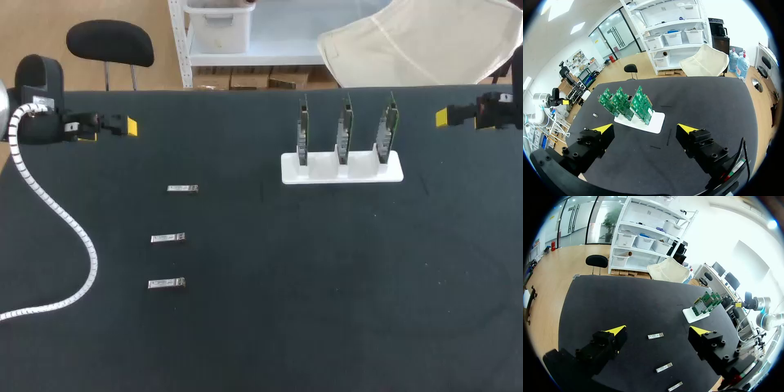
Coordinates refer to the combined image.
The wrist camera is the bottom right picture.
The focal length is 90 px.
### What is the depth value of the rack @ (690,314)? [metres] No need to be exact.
Around 0.4 meters

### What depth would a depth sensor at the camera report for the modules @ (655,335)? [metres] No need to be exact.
Around 0.3 meters

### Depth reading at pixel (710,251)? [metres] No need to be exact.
Around 2.3 meters

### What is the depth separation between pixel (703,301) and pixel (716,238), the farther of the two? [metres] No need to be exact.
Around 1.5 meters

